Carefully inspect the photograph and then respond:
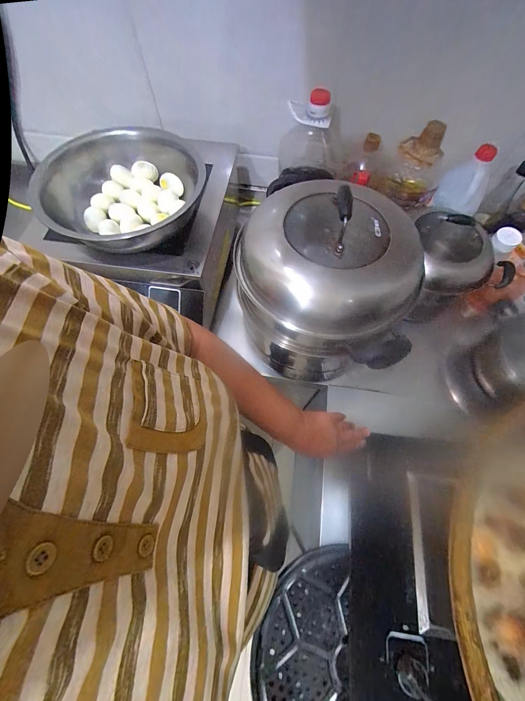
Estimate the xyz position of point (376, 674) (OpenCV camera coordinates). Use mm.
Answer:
(181, 514, 433)

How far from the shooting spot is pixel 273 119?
0.659 meters

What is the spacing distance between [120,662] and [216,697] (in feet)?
0.332

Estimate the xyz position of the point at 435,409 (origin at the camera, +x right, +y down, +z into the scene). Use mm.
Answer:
(423, 145, 667)

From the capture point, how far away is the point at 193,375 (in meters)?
0.289

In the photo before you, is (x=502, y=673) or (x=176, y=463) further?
(x=502, y=673)

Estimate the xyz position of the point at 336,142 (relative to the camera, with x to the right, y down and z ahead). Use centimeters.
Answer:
(17.3, -48.6, 63.7)

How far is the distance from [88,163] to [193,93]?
0.426m

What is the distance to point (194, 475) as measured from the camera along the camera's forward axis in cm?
23.4

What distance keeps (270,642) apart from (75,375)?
57.0cm

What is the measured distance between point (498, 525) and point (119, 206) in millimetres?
852

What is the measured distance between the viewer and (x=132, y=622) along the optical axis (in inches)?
6.33

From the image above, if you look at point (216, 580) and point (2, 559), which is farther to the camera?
point (216, 580)

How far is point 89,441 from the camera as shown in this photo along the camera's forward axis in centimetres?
17.0

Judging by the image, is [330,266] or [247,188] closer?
[330,266]

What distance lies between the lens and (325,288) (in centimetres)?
40.9

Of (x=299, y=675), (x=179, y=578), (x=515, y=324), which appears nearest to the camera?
(x=179, y=578)

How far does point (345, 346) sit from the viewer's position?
438 millimetres

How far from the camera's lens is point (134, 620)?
16.2 centimetres

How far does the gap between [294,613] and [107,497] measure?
51.3 centimetres

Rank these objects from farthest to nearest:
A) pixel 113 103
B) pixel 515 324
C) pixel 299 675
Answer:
pixel 113 103 > pixel 515 324 > pixel 299 675

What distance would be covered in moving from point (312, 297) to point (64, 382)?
33.1cm

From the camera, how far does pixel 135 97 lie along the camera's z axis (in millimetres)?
766
